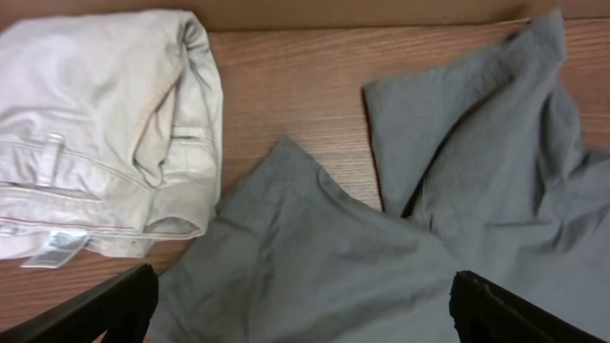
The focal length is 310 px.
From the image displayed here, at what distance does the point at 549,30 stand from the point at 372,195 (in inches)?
13.46

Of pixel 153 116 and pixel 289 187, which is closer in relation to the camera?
pixel 153 116

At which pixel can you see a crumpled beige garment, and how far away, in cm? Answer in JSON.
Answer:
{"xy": [95, 124], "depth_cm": 32.8}

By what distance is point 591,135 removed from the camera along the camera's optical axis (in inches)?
15.98

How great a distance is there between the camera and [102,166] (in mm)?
327

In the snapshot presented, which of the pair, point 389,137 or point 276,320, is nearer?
point 276,320

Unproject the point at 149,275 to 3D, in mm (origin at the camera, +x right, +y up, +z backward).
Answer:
(-47, -31, -92)

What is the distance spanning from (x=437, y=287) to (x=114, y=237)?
0.369 meters

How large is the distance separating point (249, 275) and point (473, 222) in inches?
11.03

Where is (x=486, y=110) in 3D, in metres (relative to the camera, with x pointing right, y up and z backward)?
(0.235, 0.080, -0.402)

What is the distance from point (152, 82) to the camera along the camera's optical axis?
295mm

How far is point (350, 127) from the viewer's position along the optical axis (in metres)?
0.388

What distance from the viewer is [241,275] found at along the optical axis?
1.175ft

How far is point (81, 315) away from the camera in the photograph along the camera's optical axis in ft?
0.212

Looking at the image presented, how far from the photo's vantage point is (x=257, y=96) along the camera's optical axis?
38.7cm

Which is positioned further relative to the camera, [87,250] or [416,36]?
[416,36]

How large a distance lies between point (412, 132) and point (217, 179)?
0.245 meters

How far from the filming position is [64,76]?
30.8cm
